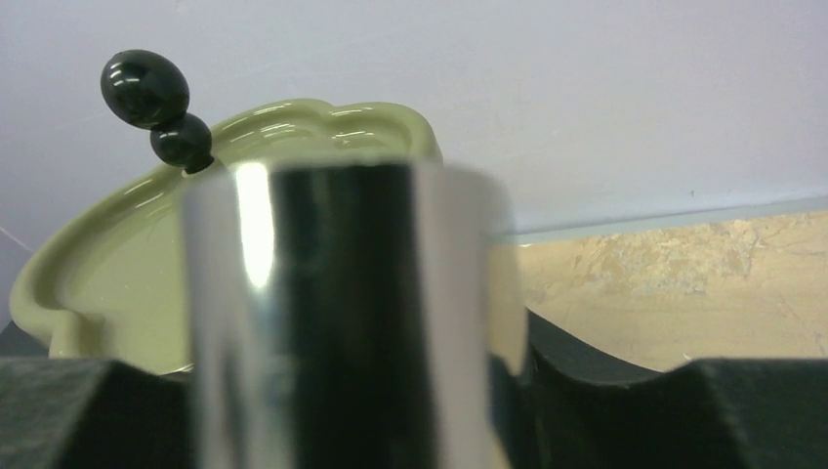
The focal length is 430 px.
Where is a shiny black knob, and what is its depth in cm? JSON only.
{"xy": [144, 90], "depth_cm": 14.4}
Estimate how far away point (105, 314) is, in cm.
18.0
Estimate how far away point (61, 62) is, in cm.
42.3
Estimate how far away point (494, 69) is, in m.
0.38
